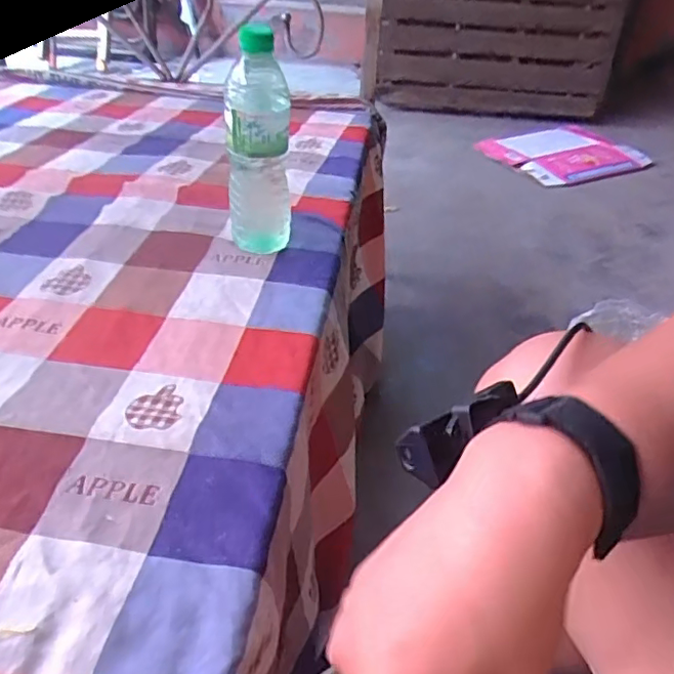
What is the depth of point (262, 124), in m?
0.55
